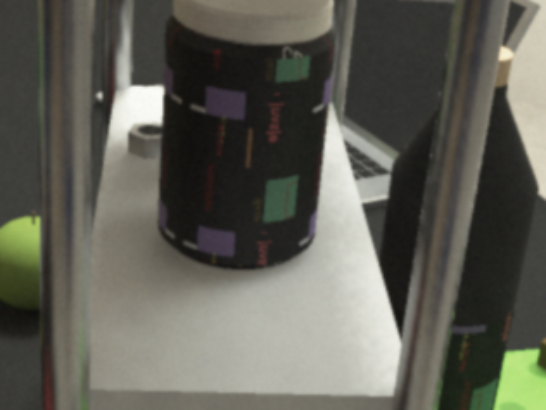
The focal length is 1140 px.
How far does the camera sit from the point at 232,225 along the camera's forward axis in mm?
584

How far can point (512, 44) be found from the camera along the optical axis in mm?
1151

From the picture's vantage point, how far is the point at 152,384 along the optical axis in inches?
19.96

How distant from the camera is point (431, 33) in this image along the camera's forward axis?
4.073 feet

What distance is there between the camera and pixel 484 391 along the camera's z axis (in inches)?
27.74

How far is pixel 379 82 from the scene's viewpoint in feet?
4.210

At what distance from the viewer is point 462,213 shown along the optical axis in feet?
1.514

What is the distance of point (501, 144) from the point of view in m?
0.641

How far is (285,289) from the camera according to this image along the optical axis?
23.16 inches
